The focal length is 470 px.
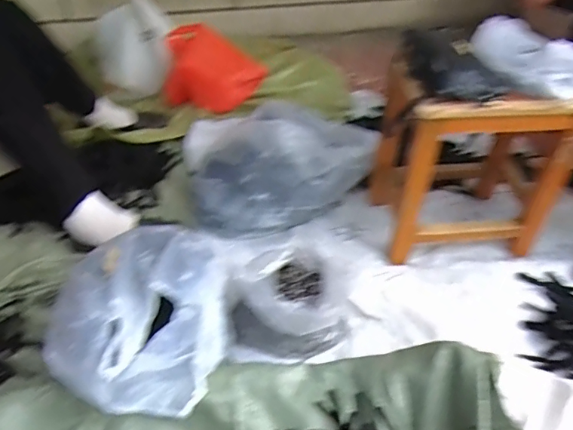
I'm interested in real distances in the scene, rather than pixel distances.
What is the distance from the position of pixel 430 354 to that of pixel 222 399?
333 millimetres

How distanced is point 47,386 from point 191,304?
0.834 feet

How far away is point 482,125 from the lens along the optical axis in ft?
2.53

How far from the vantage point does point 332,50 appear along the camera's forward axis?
5.378 feet

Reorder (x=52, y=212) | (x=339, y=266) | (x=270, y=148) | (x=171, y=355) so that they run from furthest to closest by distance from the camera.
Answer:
(x=52, y=212), (x=270, y=148), (x=339, y=266), (x=171, y=355)

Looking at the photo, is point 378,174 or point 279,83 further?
point 279,83

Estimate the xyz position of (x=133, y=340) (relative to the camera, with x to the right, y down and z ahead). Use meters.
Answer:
(-0.228, 0.188, 0.711)

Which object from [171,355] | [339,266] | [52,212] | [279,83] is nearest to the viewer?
[171,355]

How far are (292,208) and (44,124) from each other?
2.036ft

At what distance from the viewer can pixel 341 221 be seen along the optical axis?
1.05 meters

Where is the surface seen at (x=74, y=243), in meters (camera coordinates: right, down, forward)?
(-0.448, 0.060, 1.009)

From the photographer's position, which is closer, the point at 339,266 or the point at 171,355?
the point at 171,355

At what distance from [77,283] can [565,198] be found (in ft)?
3.47

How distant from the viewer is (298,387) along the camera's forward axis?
76.8 cm

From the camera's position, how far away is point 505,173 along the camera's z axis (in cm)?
108.6

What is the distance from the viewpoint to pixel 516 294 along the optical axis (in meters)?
0.91

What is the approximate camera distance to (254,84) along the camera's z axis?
4.448 ft

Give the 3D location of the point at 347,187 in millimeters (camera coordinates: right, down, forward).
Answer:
(139, -62, 1062)

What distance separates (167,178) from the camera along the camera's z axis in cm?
117.6

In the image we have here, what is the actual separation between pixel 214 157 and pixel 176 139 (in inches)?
10.09

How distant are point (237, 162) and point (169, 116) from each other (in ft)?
1.43

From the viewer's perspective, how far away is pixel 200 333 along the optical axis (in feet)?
2.40
